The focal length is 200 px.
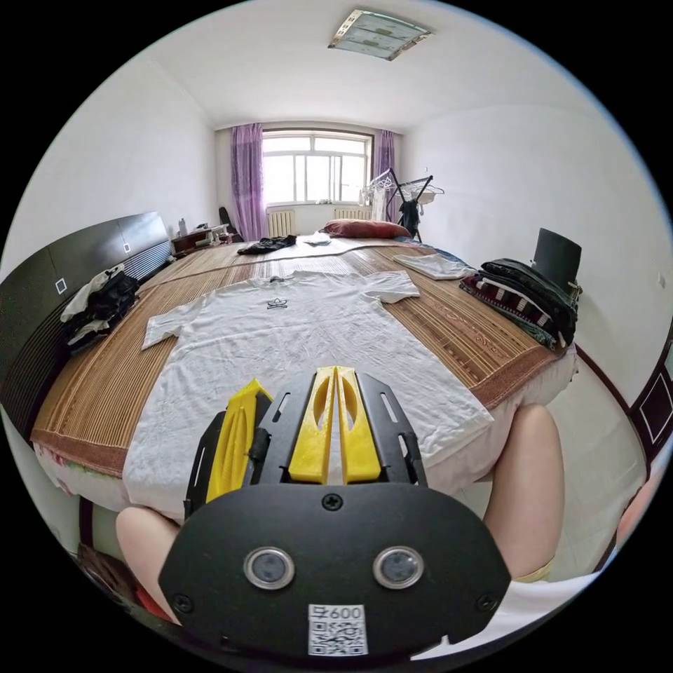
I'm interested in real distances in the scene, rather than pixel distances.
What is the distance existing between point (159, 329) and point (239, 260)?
33.90 inches

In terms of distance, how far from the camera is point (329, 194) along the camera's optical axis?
4158 millimetres

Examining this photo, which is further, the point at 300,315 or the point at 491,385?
the point at 300,315

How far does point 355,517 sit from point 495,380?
0.524 metres

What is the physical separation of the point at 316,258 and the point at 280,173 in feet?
14.883

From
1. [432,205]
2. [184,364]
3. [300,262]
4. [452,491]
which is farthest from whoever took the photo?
[432,205]

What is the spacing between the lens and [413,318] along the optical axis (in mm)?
630

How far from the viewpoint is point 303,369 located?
1.547ft

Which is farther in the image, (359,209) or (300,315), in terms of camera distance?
(359,209)

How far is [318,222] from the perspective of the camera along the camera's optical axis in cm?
447.2

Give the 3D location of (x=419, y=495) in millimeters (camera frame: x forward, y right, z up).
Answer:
(44, 24, -43)

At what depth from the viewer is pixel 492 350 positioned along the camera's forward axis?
17.84 inches

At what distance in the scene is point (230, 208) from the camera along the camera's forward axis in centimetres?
364.9

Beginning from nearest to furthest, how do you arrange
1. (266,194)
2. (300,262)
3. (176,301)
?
(176,301) → (300,262) → (266,194)

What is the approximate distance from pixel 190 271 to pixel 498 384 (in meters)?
1.776

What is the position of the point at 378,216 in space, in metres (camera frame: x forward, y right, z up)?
(3.445, 0.837, 2.617)

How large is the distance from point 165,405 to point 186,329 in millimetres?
332

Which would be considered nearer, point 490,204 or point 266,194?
point 490,204

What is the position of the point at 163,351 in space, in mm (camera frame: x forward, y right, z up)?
(488, -554, -18)

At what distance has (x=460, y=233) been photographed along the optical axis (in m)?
2.771

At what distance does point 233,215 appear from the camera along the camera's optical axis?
12.307 feet

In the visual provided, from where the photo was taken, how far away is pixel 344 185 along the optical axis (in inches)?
160.22

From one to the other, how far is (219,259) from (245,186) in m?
3.840
